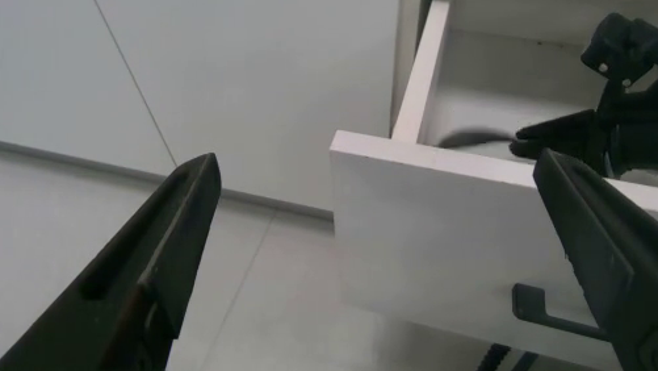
- What's the front-to-back distance from the surface at (423, 83) to the surface at (237, 149), relative to the camera?
- 31.6 cm
- How far away does the surface at (242, 65) sit from the point where this was shot?
- 55.3 cm
- Let me know the depth of the surface at (216, 325).
- 70.6 cm
